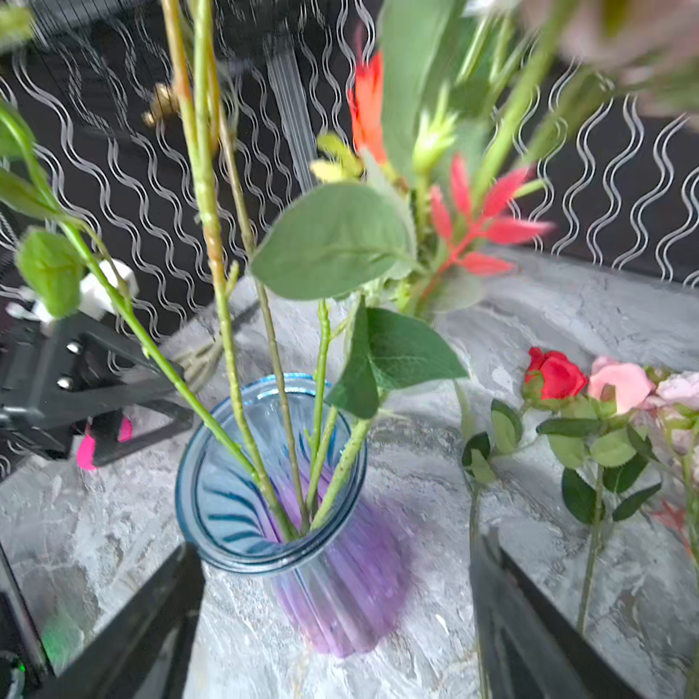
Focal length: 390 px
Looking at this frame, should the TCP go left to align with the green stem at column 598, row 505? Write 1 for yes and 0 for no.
0
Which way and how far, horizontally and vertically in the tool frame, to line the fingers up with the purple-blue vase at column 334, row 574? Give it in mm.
Right: 1 mm / down: 161 mm.
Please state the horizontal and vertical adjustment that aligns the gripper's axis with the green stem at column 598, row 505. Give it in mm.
Right: 235 mm / down: 191 mm.
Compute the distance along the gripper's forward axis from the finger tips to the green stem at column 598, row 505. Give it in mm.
Around 183 mm.
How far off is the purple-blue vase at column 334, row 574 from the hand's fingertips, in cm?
Around 19.3 cm.
